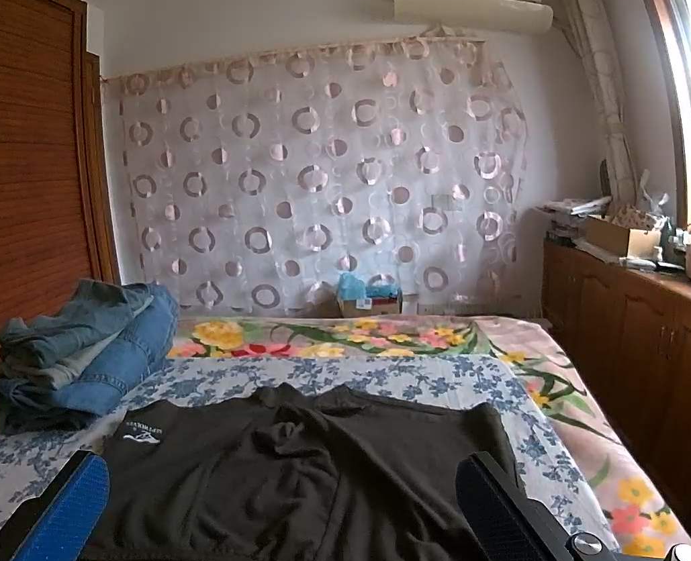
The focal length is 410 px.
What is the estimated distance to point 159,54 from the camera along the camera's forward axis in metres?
2.026

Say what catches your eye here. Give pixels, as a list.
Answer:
- black shorts [285,486]

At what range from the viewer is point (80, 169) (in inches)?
48.33

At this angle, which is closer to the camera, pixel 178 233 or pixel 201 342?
pixel 201 342

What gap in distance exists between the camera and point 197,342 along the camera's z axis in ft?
3.926

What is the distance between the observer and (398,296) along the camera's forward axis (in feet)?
6.843

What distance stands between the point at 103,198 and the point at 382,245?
159.9 centimetres

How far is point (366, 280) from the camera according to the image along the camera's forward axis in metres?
2.210

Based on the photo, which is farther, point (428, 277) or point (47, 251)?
point (428, 277)

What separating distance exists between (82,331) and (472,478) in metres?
0.417

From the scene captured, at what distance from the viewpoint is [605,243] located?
64.70 inches

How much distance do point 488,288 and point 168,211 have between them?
69.74 inches

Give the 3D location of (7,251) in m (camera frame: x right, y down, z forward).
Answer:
(-0.932, -0.120, 0.902)

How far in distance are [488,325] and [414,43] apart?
5.089 ft

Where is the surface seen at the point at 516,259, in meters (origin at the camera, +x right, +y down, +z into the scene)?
(0.906, -0.134, 2.111)

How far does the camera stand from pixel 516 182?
6.771ft

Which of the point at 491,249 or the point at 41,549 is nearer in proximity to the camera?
the point at 41,549

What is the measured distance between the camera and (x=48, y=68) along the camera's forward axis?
3.385ft
